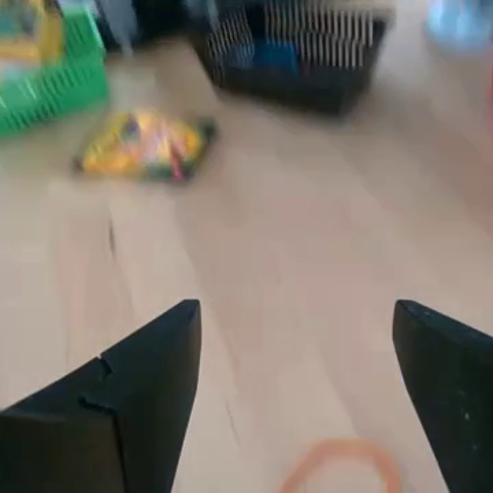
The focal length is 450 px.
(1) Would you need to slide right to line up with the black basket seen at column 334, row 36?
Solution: Yep
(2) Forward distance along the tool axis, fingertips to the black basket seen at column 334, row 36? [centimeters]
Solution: 36.9 centimeters
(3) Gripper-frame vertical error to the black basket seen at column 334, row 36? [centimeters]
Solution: Up: 9.3 centimeters
